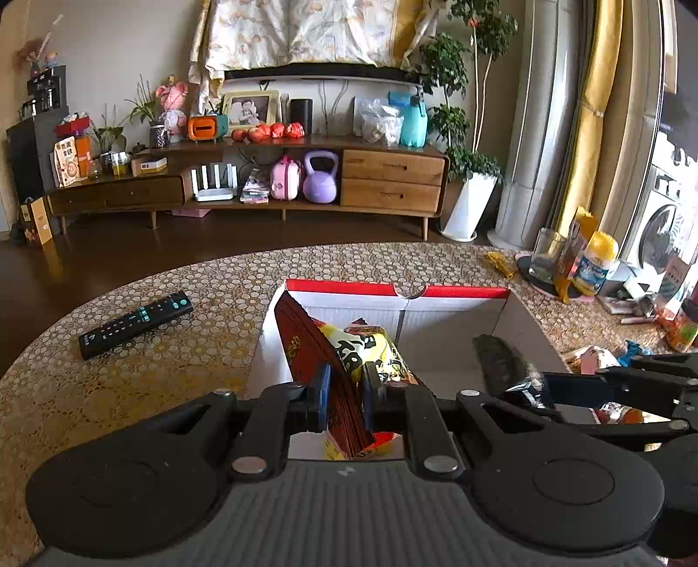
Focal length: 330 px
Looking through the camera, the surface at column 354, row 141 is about 151 cm away.
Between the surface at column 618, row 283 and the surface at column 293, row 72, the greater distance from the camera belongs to the surface at column 293, row 72.
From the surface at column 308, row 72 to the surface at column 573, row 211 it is 153 cm.
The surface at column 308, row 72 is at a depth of 142 cm.
